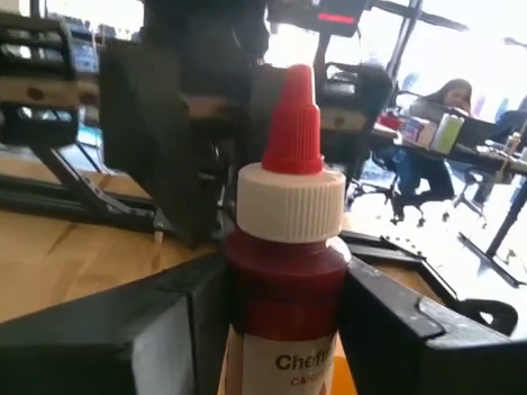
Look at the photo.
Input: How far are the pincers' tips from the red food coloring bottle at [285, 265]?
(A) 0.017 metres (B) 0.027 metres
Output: B
